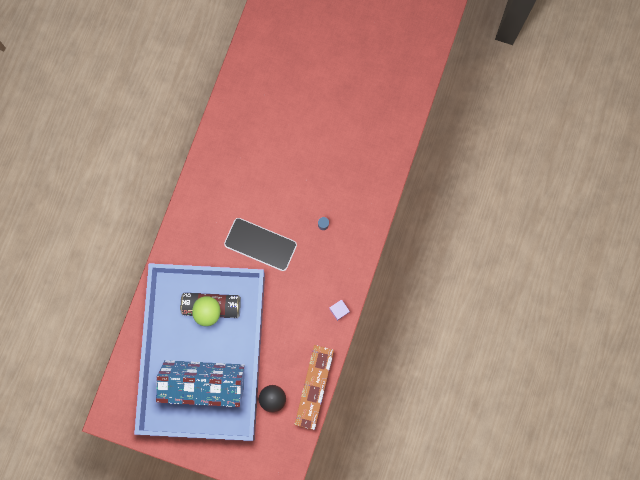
What's the depth to the ball at pixel 272,398, in cm?
Answer:
227
what is distance of point 319,374 to the camera
(Unit: cm)
Answer:
231
Compared to the box at pixel 200,383, how much farther from the lens is point 532,393, in cm?
Answer:
80
whats closer to the camera point 176,394 or point 36,399
Answer:
point 176,394
In the actual world, the phone at pixel 260,244 is how far from the ball at pixel 272,398, in cm?
Answer:
36
Guess how far the phone at pixel 260,244 is from the lens. (Unit: cm)
Answer:
239
